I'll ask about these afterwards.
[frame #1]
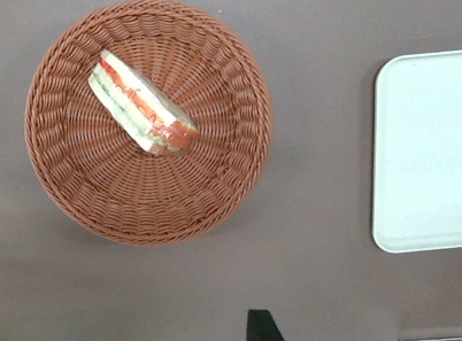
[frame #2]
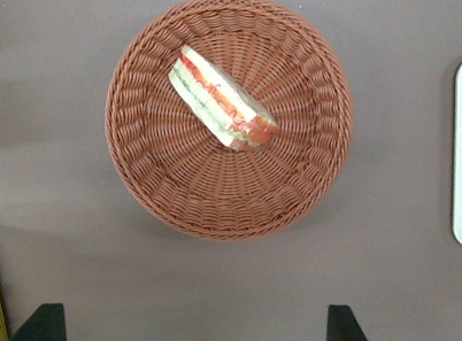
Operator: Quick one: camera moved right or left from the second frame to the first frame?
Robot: right
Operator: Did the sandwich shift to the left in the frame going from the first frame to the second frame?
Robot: no
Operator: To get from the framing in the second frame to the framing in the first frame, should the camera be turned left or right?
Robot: right
